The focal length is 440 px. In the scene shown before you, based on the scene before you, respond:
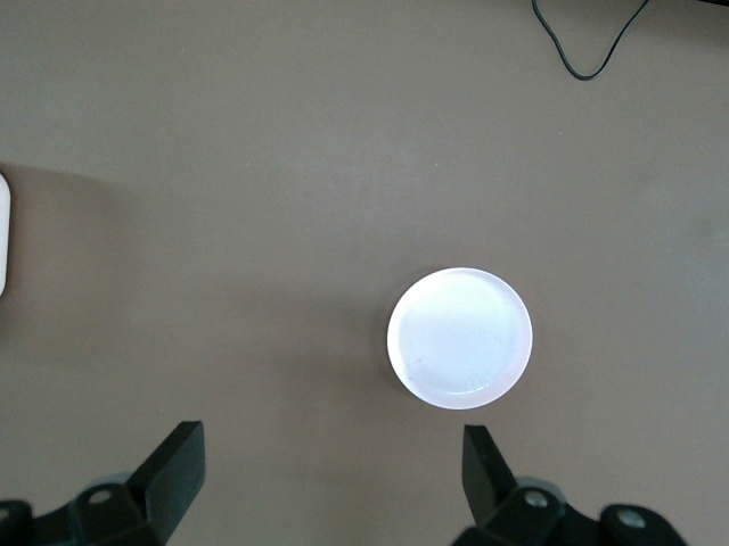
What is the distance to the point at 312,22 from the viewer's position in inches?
21.48

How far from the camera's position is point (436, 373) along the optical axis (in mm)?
582

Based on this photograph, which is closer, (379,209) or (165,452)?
(165,452)

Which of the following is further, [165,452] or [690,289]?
[690,289]

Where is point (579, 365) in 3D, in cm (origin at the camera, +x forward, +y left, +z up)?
(58.3, -28.2, -12.1)

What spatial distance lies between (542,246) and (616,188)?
11.9 centimetres

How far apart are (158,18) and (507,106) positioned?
0.451 m

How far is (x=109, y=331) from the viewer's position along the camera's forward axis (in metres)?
0.588

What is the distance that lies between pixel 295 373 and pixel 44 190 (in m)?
0.407

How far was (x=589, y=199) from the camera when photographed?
56.2 centimetres

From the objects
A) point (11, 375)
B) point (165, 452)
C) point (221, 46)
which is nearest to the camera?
point (165, 452)

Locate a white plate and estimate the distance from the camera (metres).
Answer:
(459,338), 0.579 metres

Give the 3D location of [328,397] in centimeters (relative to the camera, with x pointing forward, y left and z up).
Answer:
(59.2, 5.2, -16.5)

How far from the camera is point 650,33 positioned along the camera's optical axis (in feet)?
1.776

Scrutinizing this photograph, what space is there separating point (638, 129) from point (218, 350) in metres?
0.615

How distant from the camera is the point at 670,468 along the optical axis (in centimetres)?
59.5

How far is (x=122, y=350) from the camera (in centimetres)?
59.1

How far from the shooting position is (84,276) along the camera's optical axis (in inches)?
22.89
